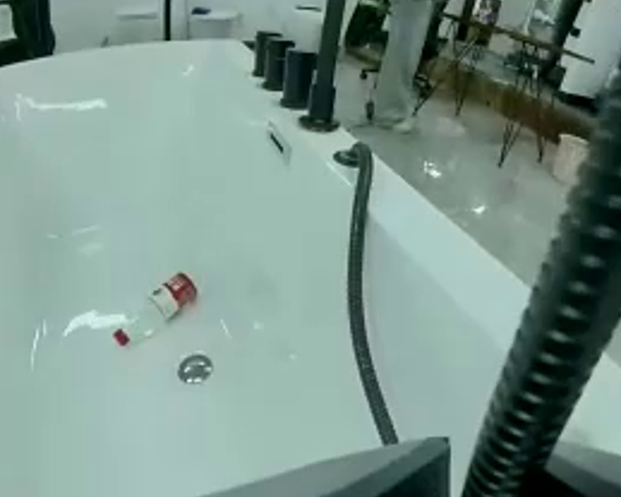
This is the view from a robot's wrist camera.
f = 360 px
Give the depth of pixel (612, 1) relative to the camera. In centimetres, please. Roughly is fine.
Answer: Around 186 centimetres.
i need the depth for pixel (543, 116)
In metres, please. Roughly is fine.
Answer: It's roughly 2.48 metres from the lens.
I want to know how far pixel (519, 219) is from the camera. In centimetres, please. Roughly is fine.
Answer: Estimated at 146 centimetres.
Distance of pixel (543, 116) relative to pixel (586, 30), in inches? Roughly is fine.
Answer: It comes to 32 inches.
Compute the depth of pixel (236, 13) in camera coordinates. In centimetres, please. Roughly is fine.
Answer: It's 352 centimetres away.
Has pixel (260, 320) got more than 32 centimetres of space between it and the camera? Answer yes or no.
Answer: yes
